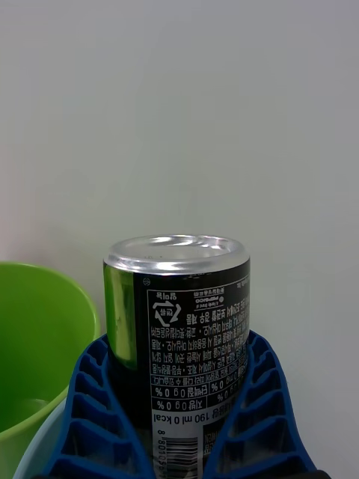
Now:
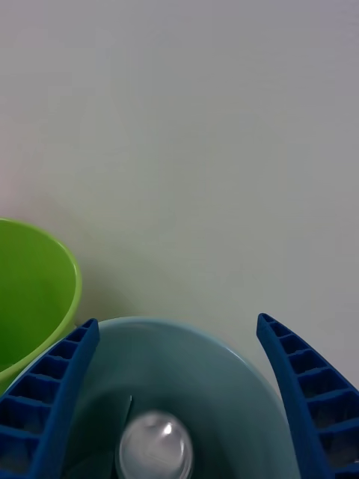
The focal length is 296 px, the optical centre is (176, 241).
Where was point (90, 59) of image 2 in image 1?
[105, 118]
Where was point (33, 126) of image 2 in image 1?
[53, 174]
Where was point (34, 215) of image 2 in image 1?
[51, 253]
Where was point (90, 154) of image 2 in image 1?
[106, 200]
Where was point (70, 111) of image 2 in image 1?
[87, 162]
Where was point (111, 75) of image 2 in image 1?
[125, 132]
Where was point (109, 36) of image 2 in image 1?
[123, 99]
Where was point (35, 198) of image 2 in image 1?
[53, 238]
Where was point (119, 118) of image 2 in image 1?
[132, 169]
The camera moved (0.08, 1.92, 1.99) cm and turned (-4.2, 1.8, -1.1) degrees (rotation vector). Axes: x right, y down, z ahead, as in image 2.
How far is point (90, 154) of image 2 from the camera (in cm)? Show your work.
Same point in image 1: (106, 200)
Lens distortion: small
Corrected for the turn = (106, 200) rotated by (4.2, -1.8, 1.1) degrees = (96, 176)
Parallax in y = 176 - 154 = 22 px
Pixels from centre = 176 - 241 = -65 px
Depth = (focal length * move down - pixels from centre * move ahead) / parallax = (296 * 1.92 - (-65) * 1.99) / 22 = (568.32 - (-129.35)) / 22 = 697.67 / 22 = 31.7 cm
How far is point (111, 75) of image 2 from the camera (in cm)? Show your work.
Same point in image 1: (125, 132)
Lens distortion: small
Corrected for the turn = (125, 132) rotated by (4.2, -1.8, 1.1) degrees = (116, 105)
Parallax in y = 105 - 75 = 30 px
Pixels from centre = 105 - 241 = -136 px
Depth = (focal length * move down - pixels from centre * move ahead) / parallax = (296 * 1.92 - (-136) * 1.99) / 30 = (568.32 - (-270.64)) / 30 = 838.96 / 30 = 28.0 cm
